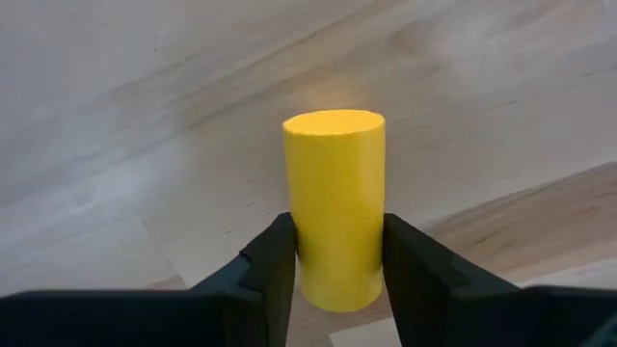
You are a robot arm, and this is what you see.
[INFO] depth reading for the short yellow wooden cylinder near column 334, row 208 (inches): 3.5
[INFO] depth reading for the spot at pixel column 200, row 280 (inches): 5.2
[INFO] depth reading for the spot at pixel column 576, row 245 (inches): 4.8
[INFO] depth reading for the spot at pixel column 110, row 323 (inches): 1.4
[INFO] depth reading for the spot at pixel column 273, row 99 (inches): 4.0
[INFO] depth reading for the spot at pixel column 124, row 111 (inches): 4.1
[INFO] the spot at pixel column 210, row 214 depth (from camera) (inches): 4.7
